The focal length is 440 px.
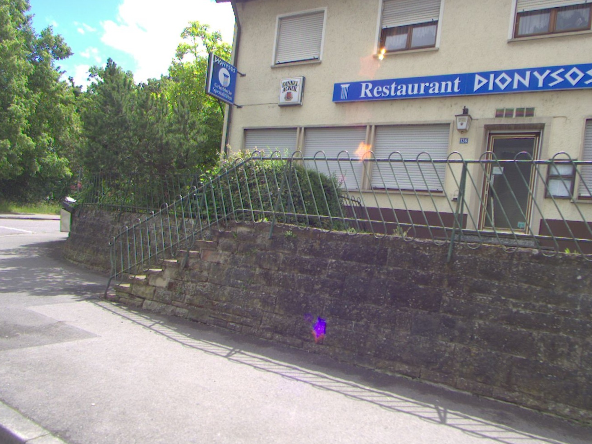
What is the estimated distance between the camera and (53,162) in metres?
30.0

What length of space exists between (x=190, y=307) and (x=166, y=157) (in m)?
3.74

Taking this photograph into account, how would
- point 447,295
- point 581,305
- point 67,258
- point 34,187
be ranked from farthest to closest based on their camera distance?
point 34,187 > point 67,258 > point 447,295 > point 581,305

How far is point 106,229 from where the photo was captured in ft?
33.4

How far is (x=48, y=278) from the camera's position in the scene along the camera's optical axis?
845 cm

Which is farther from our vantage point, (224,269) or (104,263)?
(104,263)

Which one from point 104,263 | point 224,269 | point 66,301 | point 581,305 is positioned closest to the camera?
point 581,305

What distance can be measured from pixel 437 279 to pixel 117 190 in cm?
805

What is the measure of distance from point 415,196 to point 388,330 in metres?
5.97

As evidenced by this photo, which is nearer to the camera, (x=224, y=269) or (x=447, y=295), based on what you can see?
(x=447, y=295)

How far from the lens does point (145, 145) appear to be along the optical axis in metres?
9.26

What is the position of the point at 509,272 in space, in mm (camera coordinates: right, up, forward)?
(2116, -483, 4260)

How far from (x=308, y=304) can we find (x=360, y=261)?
2.67ft

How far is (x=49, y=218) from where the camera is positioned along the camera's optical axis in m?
24.2

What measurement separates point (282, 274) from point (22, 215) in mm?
23977

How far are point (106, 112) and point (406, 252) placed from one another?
7929mm

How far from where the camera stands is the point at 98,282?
28.4ft

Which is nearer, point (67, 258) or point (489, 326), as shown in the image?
point (489, 326)

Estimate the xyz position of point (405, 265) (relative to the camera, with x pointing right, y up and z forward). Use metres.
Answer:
(1.21, -0.46, 4.84)

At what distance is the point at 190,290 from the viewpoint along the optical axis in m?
6.40

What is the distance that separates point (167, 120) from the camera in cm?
971

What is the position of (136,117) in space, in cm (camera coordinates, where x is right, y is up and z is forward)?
(-341, 215, 997)

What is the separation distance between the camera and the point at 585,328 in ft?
12.5
